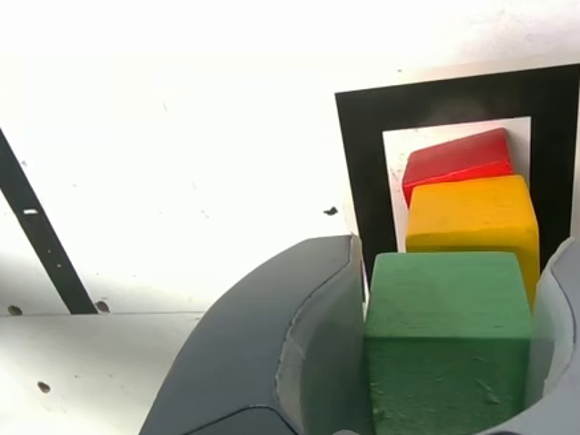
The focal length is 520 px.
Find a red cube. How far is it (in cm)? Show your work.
Position in the image: (455, 158)
Edge pixels: (402, 181), (508, 148)
Apparent span = sqrt((508 - 402)^2 + (181 - 148)^2) = 111 px
Physical span ≈ 4.1 cm
Depth = focal length * physical span / apparent span = 520 * 4.1 / 111 = 19.2 cm
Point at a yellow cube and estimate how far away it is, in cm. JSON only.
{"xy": [472, 217], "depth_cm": 16.5}
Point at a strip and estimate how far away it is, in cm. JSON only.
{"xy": [12, 189], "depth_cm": 27.3}
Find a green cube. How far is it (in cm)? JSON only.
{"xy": [447, 347], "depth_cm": 11.5}
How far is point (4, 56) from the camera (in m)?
0.23
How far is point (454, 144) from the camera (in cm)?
21.5
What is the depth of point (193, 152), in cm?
24.4
